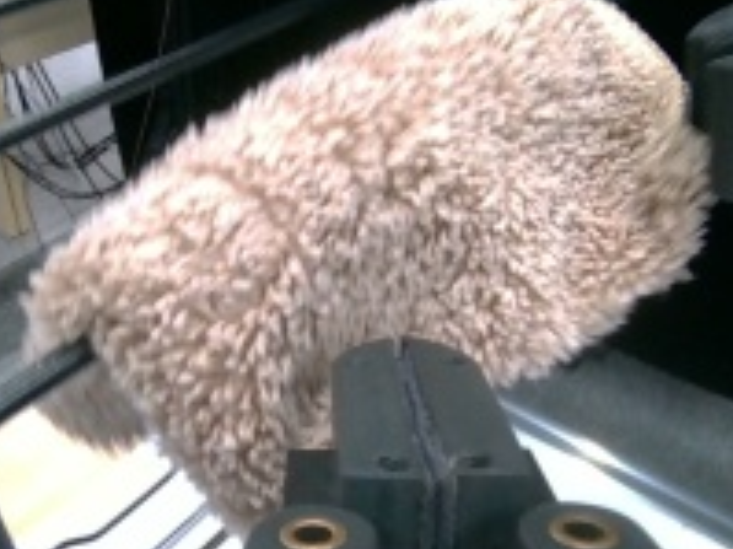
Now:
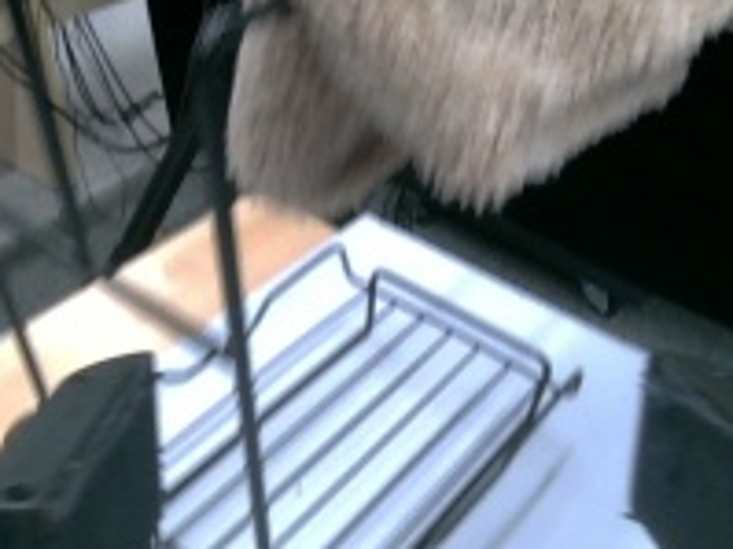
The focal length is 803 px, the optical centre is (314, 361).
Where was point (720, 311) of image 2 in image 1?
[682, 366]
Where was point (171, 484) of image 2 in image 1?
out of view
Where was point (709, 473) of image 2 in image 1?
on the gripper
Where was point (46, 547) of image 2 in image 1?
on the gripper
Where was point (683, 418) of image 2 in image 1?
on the gripper
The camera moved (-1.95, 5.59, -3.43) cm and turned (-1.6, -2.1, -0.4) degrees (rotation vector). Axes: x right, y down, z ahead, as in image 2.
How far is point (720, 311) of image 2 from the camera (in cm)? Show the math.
Match in image 1: (682, 366)
Lens distortion: small
Without the rotation = (682, 366) rotated by (1.6, 2.1, 0.4) degrees = (718, 346)
Shift in y = 346 - 311 = 35 px
Pixels from centre = 346 - 361 = -15 px
Depth = (focal length * move down - pixels from centre * move ahead) / shift = (803 * 5.59 - (-15) * (-3.43)) / 35 = (4488.77 - 51.45) / 35 = 4437.32 / 35 = 126.8 cm
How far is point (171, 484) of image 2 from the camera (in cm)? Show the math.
Match in image 1: out of view, so can't triangulate
Depth by eye ~ 38.3 cm
